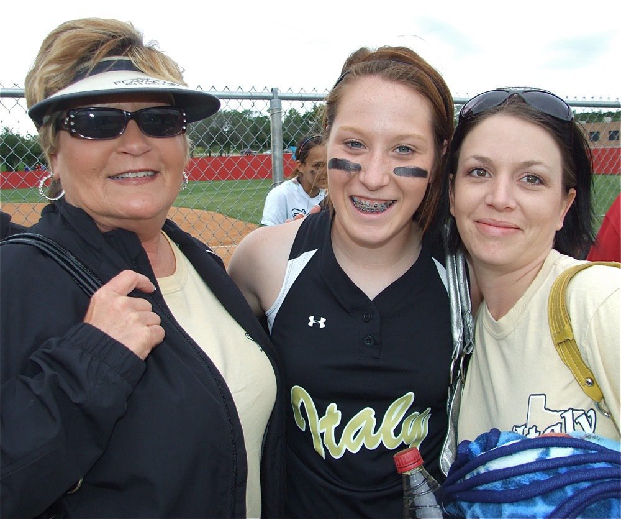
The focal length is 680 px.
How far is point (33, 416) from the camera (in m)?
0.61
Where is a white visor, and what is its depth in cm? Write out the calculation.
Location: (125, 84)
Edges: (33, 105), (218, 99)
Size in pixels = √((218 − 33)² + (105 − 99)²) = 185 px
True size ≈ 19.7 cm
Depth = focal length × true size ÷ size in pixels = 680 × 19.7 ÷ 185 = 72.4 cm
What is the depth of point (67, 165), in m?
0.74
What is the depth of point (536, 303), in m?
0.75
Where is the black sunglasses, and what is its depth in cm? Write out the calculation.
Location: (120, 120)
Edges: (58, 124), (186, 121)
Size in pixels = √((186 − 58)² + (124 − 121)²) = 128 px
True size ≈ 13.9 cm
Depth = focal length × true size ÷ size in pixels = 680 × 13.9 ÷ 128 = 73.8 cm
